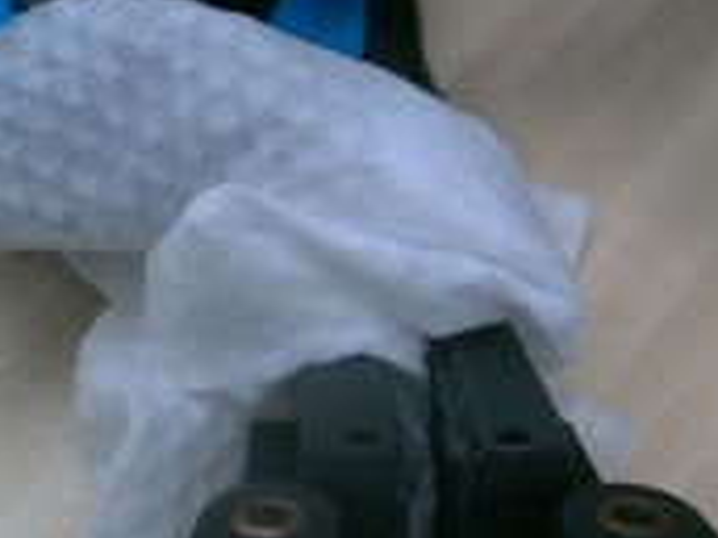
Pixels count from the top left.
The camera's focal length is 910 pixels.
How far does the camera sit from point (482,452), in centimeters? 6.8
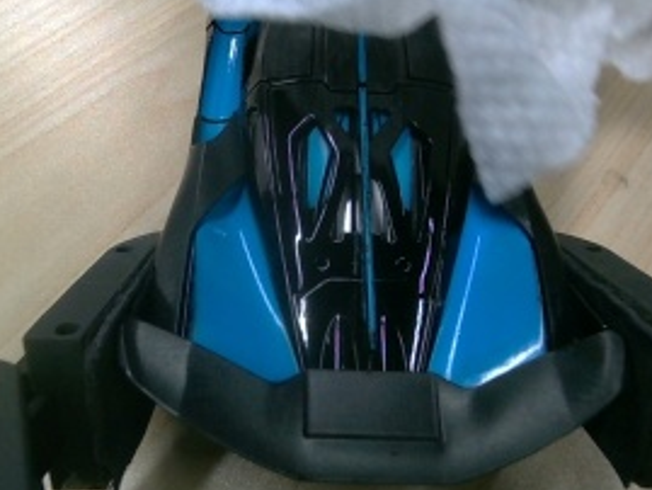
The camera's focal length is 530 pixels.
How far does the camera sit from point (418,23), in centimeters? 9.0
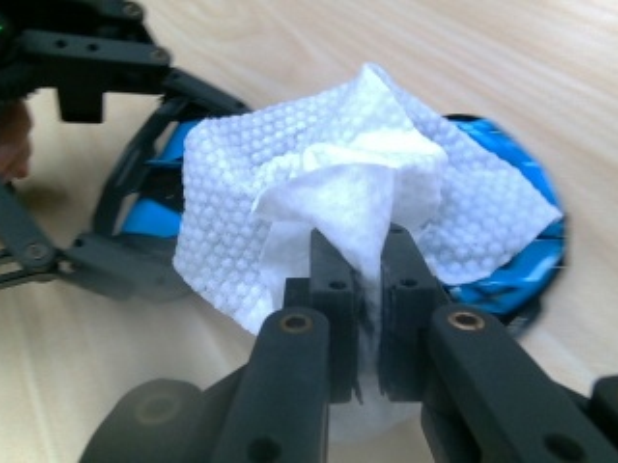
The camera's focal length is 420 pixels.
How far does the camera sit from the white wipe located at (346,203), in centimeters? 9.0
